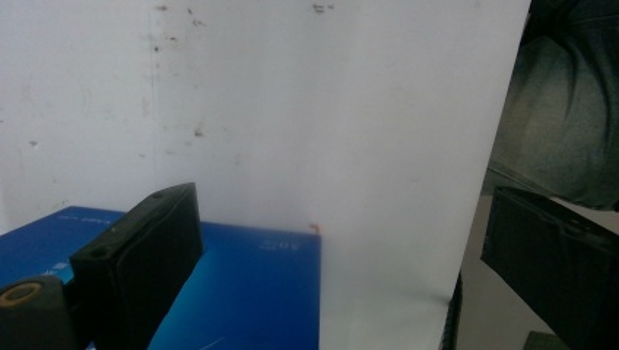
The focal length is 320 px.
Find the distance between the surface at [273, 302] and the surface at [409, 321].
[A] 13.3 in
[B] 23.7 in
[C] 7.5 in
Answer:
C
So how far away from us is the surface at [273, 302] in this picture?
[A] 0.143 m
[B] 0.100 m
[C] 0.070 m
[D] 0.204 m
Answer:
D
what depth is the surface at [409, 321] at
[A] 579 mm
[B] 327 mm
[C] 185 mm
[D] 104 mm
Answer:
B
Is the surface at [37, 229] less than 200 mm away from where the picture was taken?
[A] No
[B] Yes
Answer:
A
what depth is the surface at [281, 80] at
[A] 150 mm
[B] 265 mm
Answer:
B
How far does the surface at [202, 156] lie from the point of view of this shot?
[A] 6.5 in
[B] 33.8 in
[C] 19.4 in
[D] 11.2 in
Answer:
D
